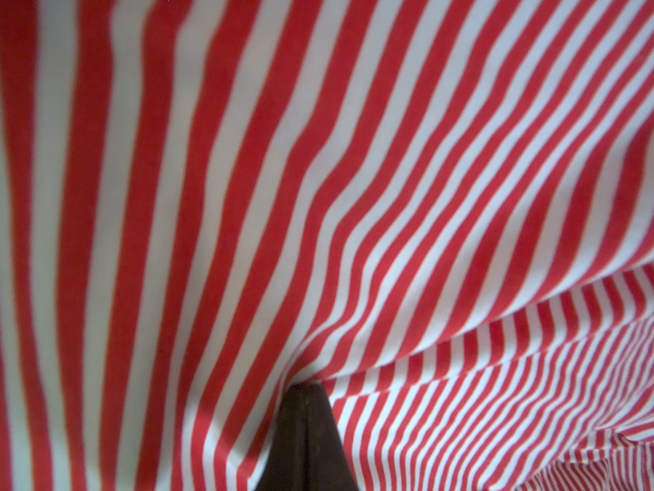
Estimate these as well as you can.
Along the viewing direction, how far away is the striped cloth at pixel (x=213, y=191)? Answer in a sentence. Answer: The range from the camera to the striped cloth at pixel (x=213, y=191) is 61 millimetres.
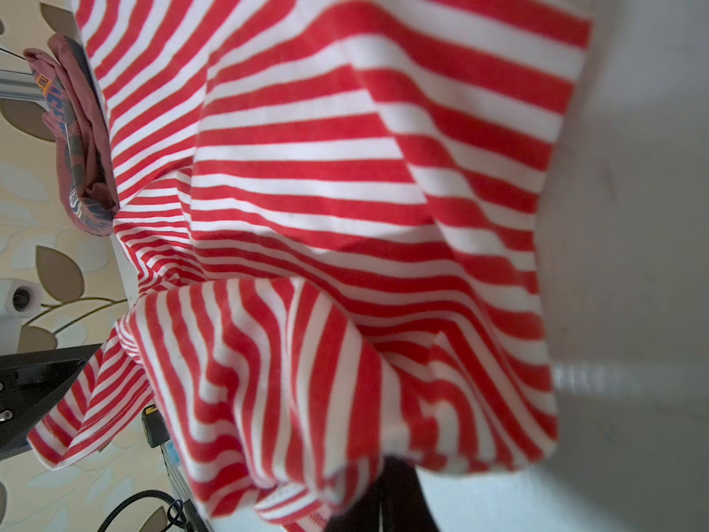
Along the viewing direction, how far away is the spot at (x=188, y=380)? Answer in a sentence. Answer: The range from the camera to the spot at (x=188, y=380) is 93 millimetres.
